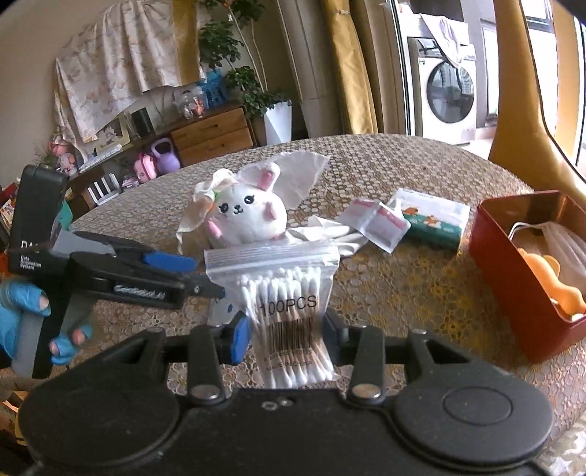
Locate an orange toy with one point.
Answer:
(549, 278)

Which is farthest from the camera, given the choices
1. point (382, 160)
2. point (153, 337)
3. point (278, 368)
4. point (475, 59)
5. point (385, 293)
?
point (475, 59)

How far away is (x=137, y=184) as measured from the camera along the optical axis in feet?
5.551

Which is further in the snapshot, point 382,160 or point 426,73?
point 426,73

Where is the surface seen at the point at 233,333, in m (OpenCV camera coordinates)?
(-0.021, 0.031, 0.097)

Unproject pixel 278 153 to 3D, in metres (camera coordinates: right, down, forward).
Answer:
(-0.026, -0.247, 0.663)

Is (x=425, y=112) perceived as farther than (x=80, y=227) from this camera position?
Yes

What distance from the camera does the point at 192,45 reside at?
134.9 cm

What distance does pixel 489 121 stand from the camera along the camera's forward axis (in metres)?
1.648

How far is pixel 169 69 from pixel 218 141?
666 mm

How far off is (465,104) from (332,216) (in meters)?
1.893

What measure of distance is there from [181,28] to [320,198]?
181.0 cm

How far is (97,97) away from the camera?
138.1 cm

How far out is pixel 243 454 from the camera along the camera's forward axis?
39mm

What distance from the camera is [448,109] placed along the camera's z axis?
4.812 ft

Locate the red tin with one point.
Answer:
[513, 271]

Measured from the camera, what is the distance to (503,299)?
0.207 meters

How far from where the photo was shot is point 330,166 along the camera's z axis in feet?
1.790

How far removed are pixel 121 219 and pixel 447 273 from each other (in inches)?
27.33
